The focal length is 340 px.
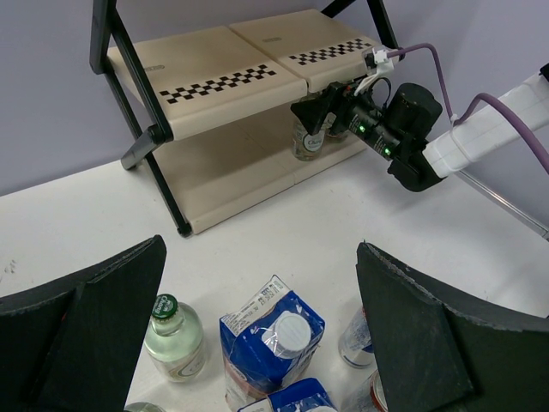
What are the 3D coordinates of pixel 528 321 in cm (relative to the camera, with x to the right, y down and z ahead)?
(5.1, 2.2, 6.6)

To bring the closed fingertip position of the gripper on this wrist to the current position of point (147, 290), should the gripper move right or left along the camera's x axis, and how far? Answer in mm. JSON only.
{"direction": "left", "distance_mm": 43}

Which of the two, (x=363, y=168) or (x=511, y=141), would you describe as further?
(x=363, y=168)

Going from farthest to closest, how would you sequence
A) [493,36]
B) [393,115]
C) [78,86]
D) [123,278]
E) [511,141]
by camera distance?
[493,36] → [78,86] → [393,115] → [511,141] → [123,278]

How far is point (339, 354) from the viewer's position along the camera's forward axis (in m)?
0.477

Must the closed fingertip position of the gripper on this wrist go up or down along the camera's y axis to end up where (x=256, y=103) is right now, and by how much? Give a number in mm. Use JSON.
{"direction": "up", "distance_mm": 168}

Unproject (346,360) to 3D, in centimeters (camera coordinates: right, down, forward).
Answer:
(10.1, 21.2, 46.5)

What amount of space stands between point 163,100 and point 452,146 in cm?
40.6

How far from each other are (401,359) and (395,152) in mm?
480

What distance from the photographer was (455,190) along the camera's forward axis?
730 millimetres

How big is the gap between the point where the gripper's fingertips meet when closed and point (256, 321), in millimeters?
132

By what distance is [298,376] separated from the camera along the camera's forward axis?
0.978 ft

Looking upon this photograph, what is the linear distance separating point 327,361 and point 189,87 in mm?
442

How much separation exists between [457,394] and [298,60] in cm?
58.3

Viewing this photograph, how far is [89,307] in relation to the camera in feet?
0.295

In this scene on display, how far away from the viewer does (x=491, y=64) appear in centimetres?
69.2

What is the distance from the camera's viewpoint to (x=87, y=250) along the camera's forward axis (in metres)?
0.554

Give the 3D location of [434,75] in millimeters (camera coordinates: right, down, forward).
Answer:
(388, -320, 801)

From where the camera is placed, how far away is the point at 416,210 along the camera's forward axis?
68.0 cm

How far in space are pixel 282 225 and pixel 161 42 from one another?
38.1cm

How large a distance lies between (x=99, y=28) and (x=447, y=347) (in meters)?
0.495

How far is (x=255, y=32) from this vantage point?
633 mm

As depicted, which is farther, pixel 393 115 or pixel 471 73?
pixel 471 73

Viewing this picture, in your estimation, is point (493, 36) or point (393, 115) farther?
point (493, 36)

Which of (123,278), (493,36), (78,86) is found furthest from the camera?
(493,36)

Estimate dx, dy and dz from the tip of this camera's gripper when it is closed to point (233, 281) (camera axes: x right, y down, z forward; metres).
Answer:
(-0.058, 0.100, 0.389)

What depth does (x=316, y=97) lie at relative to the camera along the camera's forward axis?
58.2 cm
